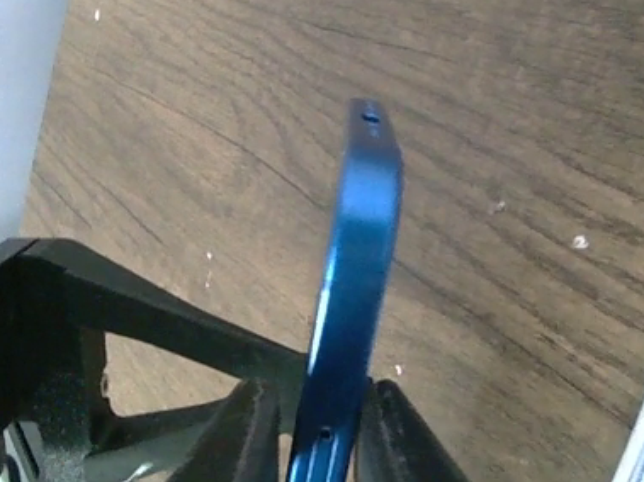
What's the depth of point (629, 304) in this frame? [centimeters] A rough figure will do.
16 centimetres.
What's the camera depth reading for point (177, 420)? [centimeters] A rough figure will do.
17 centimetres.
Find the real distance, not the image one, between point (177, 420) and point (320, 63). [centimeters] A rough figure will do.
14 centimetres.
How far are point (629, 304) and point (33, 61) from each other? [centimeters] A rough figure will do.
46 centimetres.
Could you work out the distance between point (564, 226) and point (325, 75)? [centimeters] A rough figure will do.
11 centimetres.
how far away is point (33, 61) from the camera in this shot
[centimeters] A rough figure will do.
49 centimetres.
